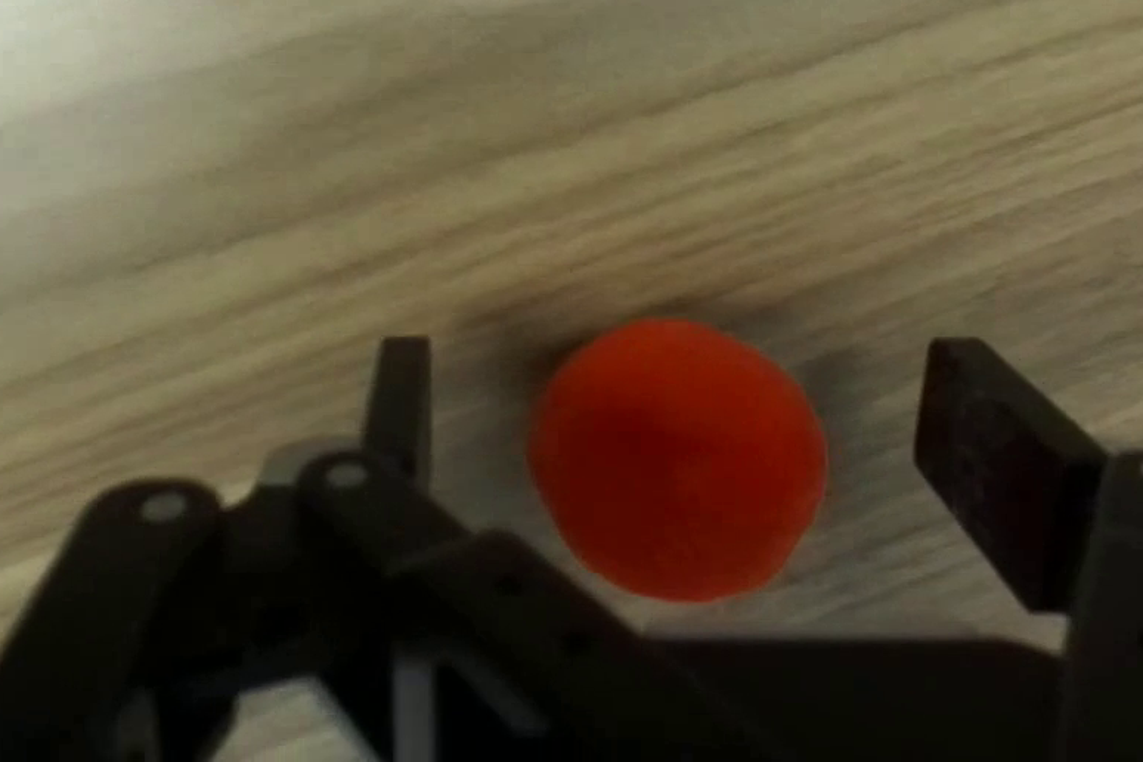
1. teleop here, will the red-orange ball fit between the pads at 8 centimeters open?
Yes
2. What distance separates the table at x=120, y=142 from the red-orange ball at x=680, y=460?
It comes to 10.3 centimeters.
